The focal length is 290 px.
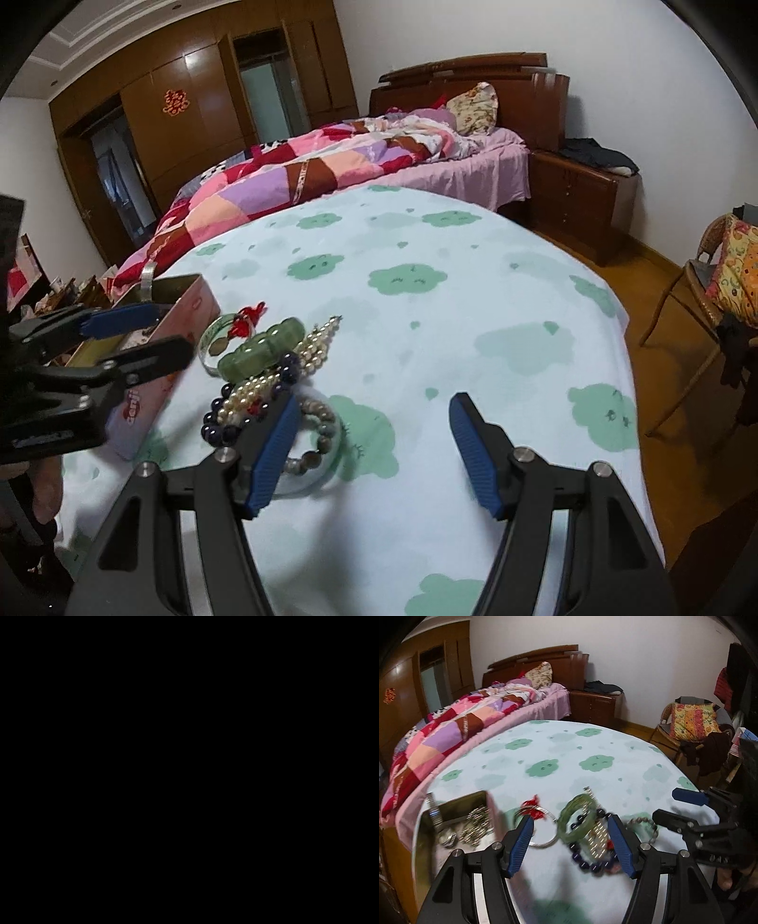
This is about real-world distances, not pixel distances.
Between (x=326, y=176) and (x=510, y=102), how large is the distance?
118.9cm

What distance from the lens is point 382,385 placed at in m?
0.178

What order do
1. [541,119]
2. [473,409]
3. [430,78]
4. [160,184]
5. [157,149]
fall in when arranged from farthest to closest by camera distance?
[160,184] > [157,149] > [430,78] > [541,119] > [473,409]

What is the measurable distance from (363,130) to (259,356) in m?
1.548

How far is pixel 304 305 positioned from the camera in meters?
0.257

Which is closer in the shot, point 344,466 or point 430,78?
point 344,466

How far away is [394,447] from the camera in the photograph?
14.3 centimetres

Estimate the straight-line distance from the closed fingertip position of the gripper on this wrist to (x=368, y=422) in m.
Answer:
0.036

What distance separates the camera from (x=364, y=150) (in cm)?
105.5

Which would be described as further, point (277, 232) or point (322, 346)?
point (277, 232)

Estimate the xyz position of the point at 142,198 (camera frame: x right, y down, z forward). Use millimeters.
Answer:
(-3628, -1986, 3255)

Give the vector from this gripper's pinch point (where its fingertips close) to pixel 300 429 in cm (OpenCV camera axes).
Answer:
(-4.3, 2.8, 3.6)

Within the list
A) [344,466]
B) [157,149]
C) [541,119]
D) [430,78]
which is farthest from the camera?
[157,149]

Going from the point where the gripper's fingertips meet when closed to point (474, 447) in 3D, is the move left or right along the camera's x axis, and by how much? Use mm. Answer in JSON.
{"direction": "right", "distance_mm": 34}

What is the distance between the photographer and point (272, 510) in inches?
4.94

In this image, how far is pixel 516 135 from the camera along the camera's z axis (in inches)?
46.91

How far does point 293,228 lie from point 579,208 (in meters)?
1.338

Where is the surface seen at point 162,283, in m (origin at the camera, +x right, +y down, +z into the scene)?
(-0.253, -0.050, 0.286)

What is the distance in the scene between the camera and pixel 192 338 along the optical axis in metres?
0.243

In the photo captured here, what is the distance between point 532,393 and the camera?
14.2 centimetres

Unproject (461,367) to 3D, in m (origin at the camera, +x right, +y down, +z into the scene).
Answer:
(0.056, 0.027, 0.172)

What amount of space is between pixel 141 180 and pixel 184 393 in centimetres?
507.0

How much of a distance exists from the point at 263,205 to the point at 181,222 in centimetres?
34.2

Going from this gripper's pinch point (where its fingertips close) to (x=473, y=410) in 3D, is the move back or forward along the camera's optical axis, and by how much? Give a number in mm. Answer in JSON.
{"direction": "back", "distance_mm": 30}

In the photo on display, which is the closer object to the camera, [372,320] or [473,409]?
[473,409]

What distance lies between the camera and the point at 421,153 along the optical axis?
1.078 m

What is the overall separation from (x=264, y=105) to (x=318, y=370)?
4.194 m
